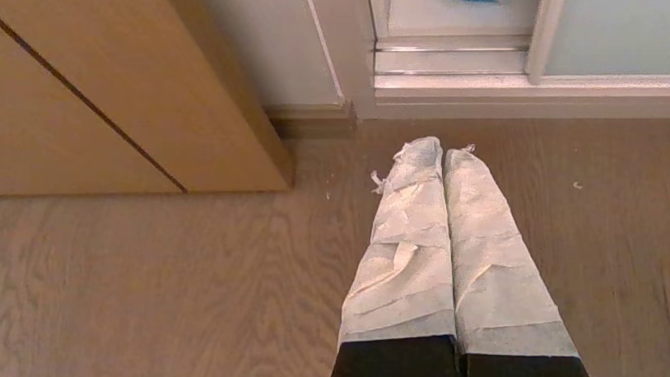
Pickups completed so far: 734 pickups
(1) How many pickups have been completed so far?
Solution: So far, 734 pickups have been completed.
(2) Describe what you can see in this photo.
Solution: Two gripper fingers wrapped in pale, wrinkled tape point out over a brown wood-look floor. A tan wooden piece of furniture stands on the left, and a sliding door track with a pale frame runs along the top right. Part of a small blue item shows at the top edge.
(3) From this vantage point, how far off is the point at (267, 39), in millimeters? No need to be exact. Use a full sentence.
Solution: Looking through the camera, the point at (267, 39) is about 678 mm away.
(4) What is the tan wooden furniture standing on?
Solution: The tan wooden furniture is standing on the brown floor.
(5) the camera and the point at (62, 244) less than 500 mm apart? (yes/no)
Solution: no
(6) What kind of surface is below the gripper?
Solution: It is a brown floor with a wood-grain look.
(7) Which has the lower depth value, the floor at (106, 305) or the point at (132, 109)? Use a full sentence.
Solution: Comparing how far the floor at (106, 305) and the point at (132, 109) are from the camera, the nearer is the point at (132, 109).
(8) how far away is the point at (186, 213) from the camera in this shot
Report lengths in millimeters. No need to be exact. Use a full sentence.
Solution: From where the picture was taken, the point at (186, 213) is about 858 mm away.
